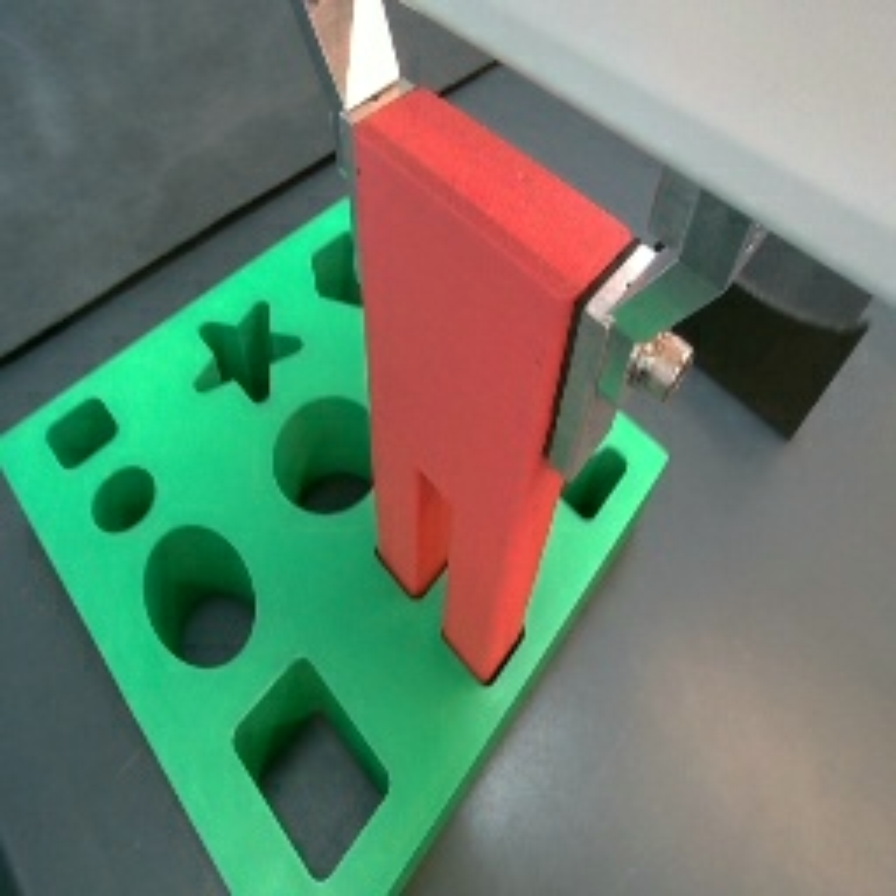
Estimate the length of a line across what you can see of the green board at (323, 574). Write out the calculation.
Real size ≈ 23.9 cm
Endpoints: (76, 385), (509, 717)
Apparent size = √((509 − 76)² + (717 − 385)²) = 546 px
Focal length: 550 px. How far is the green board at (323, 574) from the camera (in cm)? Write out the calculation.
Depth = focal length × real size / apparent size = 550 × 23.9 / 546 = 24.1 cm
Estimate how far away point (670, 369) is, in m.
0.108
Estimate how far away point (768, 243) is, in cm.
41.0
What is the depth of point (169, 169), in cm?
38.6
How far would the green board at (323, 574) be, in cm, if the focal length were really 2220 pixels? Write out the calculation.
Depth = focal length × real size / apparent size = 2220 × 23.9 / 546 = 97.2 cm
